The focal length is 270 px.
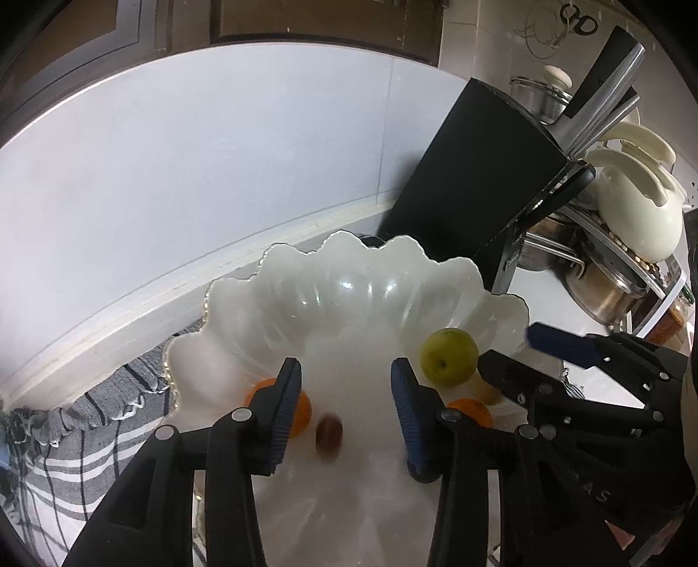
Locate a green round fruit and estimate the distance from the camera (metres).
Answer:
(449, 358), 0.187 metres

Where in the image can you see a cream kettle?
[633, 210]

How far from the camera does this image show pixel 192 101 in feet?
0.441

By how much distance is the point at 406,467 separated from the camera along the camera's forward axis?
16.3 centimetres

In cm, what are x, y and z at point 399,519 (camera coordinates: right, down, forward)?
(3.6, 15.0, 13.2)

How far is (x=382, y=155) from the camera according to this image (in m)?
0.297

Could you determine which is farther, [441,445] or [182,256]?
[182,256]

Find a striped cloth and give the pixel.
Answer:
(100, 436)

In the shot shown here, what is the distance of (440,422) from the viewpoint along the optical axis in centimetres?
7.0

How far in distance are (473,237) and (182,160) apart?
0.260 metres

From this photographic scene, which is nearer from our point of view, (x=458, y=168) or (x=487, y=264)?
(x=458, y=168)

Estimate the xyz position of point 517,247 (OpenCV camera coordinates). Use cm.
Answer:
(18.4, -5.3, 24.2)

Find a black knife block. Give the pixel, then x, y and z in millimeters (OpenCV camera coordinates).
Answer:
(471, 175), at (109, -106, 198)

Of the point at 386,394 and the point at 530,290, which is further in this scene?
the point at 530,290

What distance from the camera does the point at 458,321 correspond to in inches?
9.15

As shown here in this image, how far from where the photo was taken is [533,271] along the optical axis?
0.350 meters

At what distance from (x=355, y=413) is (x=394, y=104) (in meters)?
0.325

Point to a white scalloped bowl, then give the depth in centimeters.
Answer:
(349,271), 24.8 centimeters

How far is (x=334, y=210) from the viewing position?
309 millimetres

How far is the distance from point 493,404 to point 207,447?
0.664ft

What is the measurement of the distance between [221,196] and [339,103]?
5.74 inches

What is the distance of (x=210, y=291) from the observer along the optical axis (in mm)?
184

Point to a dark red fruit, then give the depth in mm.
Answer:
(330,434), 169 mm
